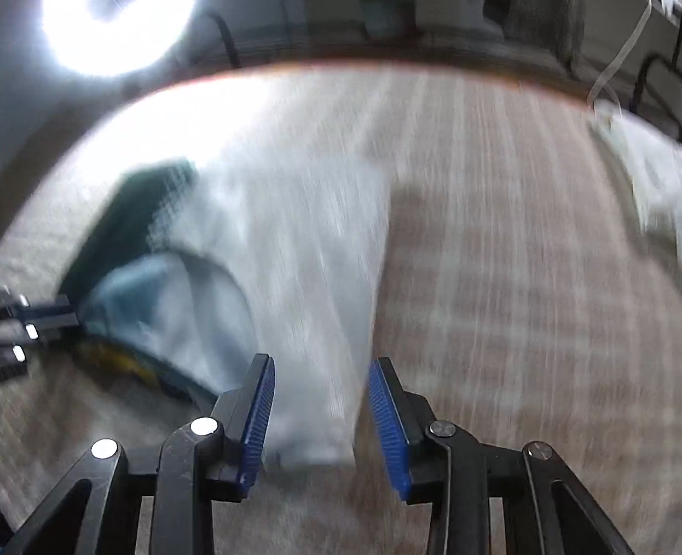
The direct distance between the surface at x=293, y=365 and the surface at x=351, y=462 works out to 0.063 metres.
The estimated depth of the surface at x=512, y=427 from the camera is 0.155 metres.
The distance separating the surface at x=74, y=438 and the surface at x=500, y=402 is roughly 0.290 metres.
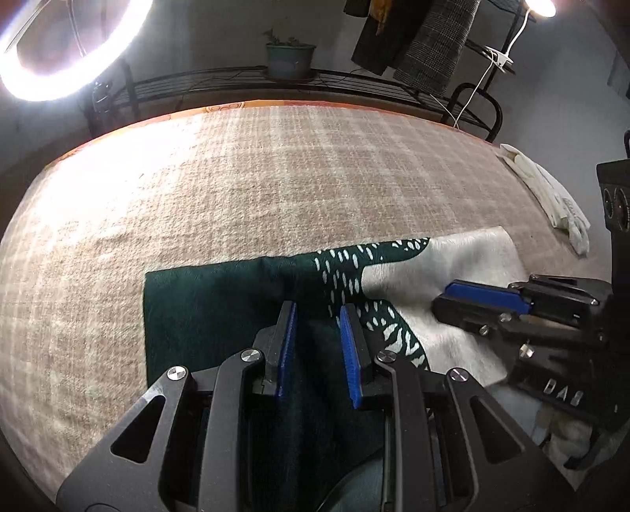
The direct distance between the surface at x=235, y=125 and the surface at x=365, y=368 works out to 0.255 metres.
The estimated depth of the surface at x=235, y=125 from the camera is 0.227 metres.
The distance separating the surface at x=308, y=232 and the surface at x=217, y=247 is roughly 0.058 metres.
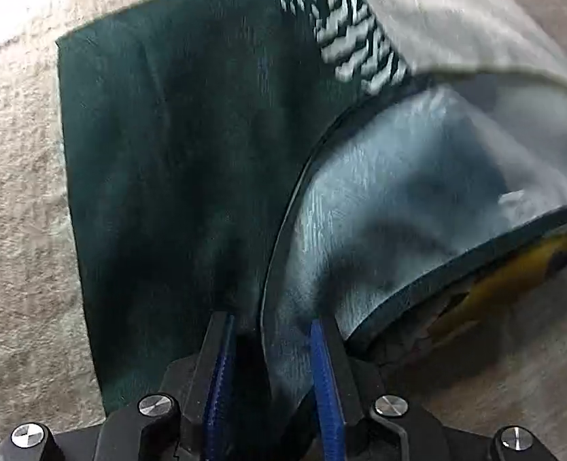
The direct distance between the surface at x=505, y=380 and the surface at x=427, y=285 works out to 0.054 metres.
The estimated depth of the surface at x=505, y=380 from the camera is 0.123 metres.
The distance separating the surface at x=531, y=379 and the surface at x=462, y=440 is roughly 0.074 metres.
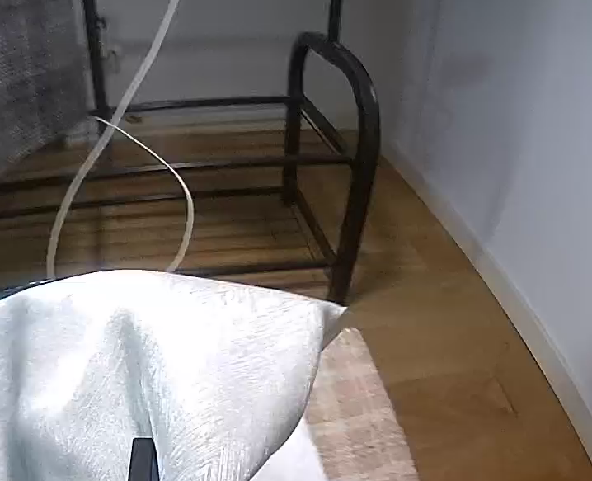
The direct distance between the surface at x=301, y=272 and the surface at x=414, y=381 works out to 0.288 metres.
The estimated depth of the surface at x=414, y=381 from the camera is 0.742 metres.
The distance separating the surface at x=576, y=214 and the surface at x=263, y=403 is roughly 0.865 metres.
